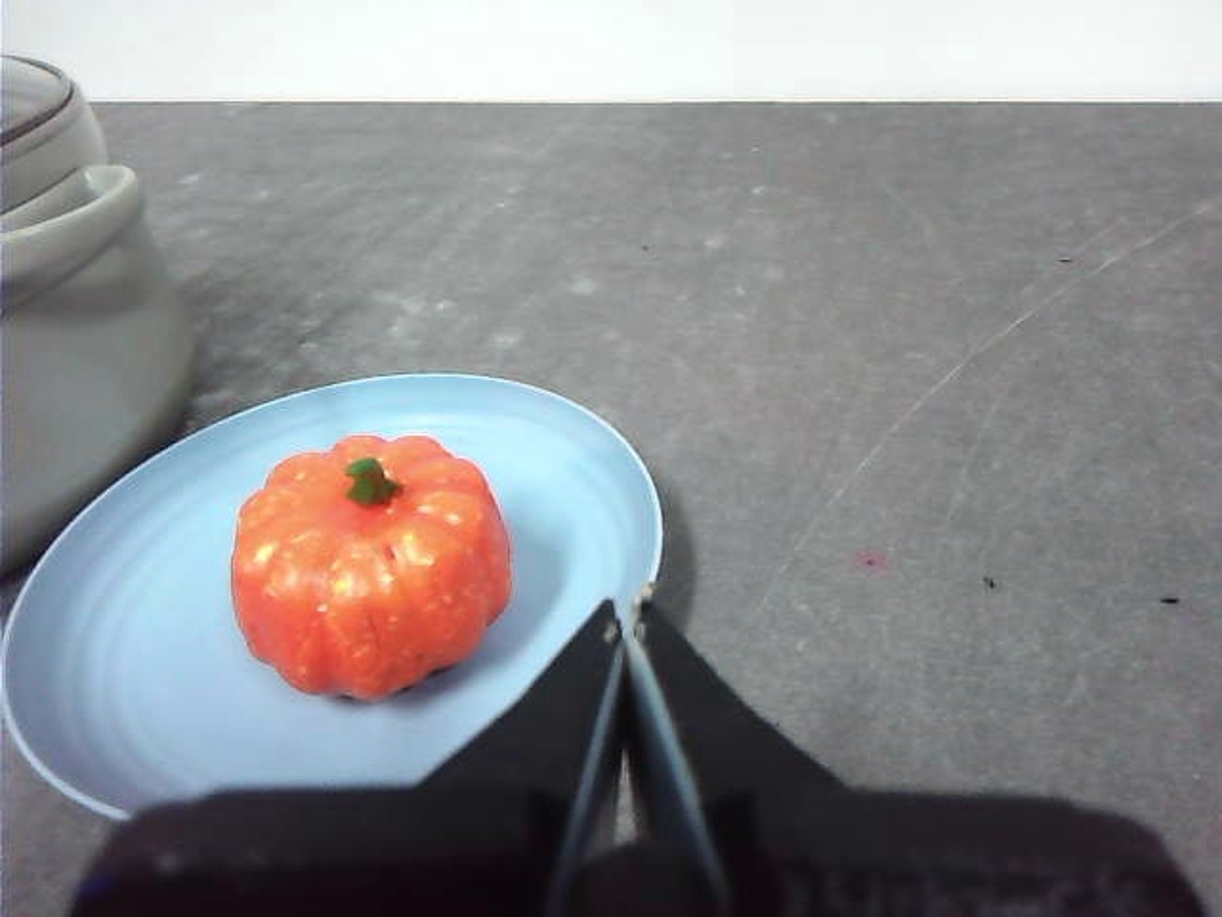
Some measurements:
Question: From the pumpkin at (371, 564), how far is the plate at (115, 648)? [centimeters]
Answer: 10.9 cm

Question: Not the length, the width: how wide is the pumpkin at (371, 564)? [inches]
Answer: 3.0 in

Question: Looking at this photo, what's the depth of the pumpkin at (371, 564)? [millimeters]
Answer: 226 mm

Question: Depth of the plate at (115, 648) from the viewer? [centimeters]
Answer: 27.2 cm

